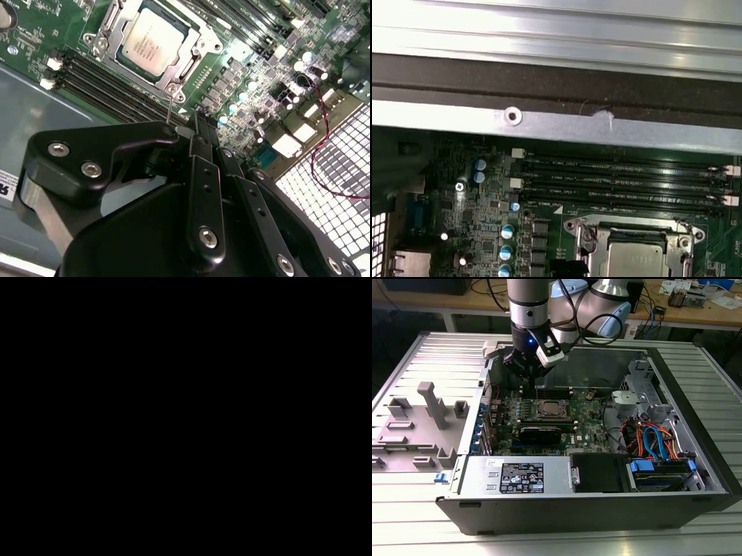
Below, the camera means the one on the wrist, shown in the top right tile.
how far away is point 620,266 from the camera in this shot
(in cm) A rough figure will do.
22 cm

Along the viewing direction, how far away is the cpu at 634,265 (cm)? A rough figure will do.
22 cm

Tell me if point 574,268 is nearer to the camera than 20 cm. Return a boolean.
true

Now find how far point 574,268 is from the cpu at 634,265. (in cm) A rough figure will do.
10 cm

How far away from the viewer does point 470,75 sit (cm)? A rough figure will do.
8 cm

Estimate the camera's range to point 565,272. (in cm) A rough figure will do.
13 cm

